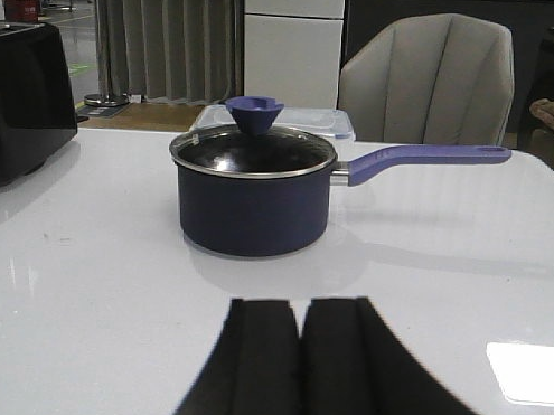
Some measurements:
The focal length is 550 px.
Determine whether the navy saucepan at <253, 186> or the spot at pixel <550, 128> is closer to the camera.
the navy saucepan at <253, 186>
The spot at pixel <347, 110> — depth in millimeters?
1633 millimetres
Give me the depth of the spot at pixel <546, 290>. (in millimeters)
512 millimetres
Where along the depth axis is the spot at pixel <261, 312>, counting from the camera in millimeters?
108 millimetres
I need to know: is the spot at pixel <465, 360> over 600 millimetres from the camera?
no
The spot at pixel <541, 284> — depth in millimeters?
520 millimetres
40 millimetres: is the spot at pixel <409, 357> farther than that from the camera?
yes
How far is the navy saucepan at <253, 186> located from the spot at pixel <409, 357> in millimeters?
416 millimetres
